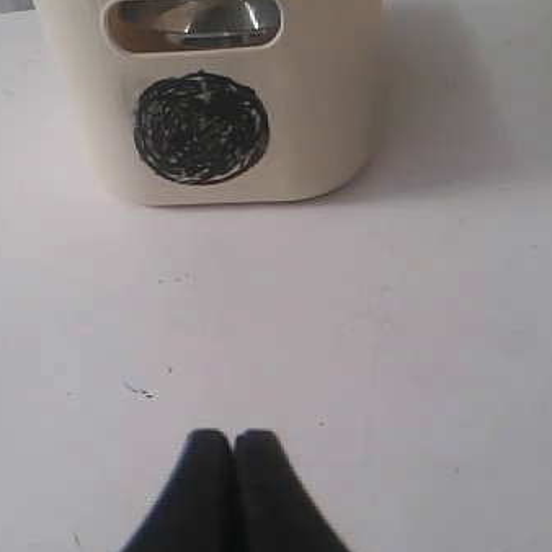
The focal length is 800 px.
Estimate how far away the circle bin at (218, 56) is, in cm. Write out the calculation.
True size ≈ 15.3 cm
Edge pixels: (59, 62), (376, 62)
Size in the image = 376 - 59 = 317 px
Depth = focal length · true size / size in the image = 800 · 15.3 / 317 = 38.6 cm
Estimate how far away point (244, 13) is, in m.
0.37
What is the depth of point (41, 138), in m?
0.52
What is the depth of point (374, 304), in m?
0.36
